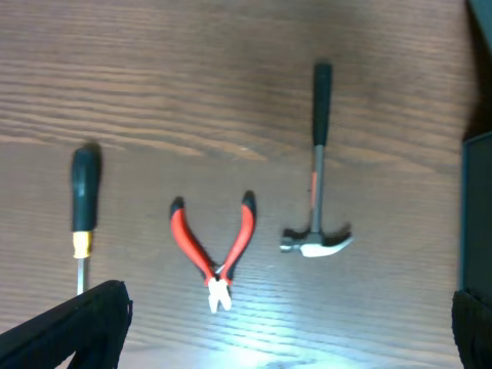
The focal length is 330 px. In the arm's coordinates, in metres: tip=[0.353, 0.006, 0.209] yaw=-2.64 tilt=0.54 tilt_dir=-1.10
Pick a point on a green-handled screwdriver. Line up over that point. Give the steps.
Green-handled screwdriver: at (86, 162)
Where the gripper would land: (285, 241)
Offset right in the picture ≈ -0.181 m
Offset up in the picture ≈ 0.069 m
Picture right, in the arm's axes = (cos(yaw), sin(yaw)) = (cos(-2.64), sin(-2.64)) = (-0.877, -0.481)
Picture up, in the arm's axes = (-sin(yaw), cos(yaw)) = (0.481, -0.877)
Move = offset right · picture right + offset up · picture up = -0.181 · (-0.877, -0.481) + 0.069 · (0.481, -0.877) = (0.192, 0.027) m
Target = tip + move = (0.353, 0.006) + (0.192, 0.027) = (0.545, 0.033) m
Length of the move = √(0.192² + 0.027²) = 0.194 m
Lined up before moving (within 0.02 m)? 0.194 ≥ 0.02, so no
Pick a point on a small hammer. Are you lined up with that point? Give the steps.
Small hammer: at (306, 241)
Where the gripper would land: (285, 241)
Offset right in the picture ≈ 0.020 m
Offset up in the picture ≈ 0.001 m
Picture right, in the arm's axes = (cos(yaw), sin(yaw)) = (cos(-2.64), sin(-2.64)) = (-0.877, -0.481)
Picture up, in the arm's axes = (-sin(yaw), cos(yaw)) = (0.481, -0.877)
Move = offset right · picture right + offset up · picture up = 0.020 · (-0.877, -0.481) + 0.001 · (0.481, -0.877) = (-0.017, -0.010) m
Target = tip + move = (0.353, 0.006) + (-0.017, -0.010) = (0.336, -0.004) m
Length of the move = √((-0.017)² + (-0.010)²) = 0.01972 m
Lined up (within 0.02 m)? 0.01972 < 0.02, so yes
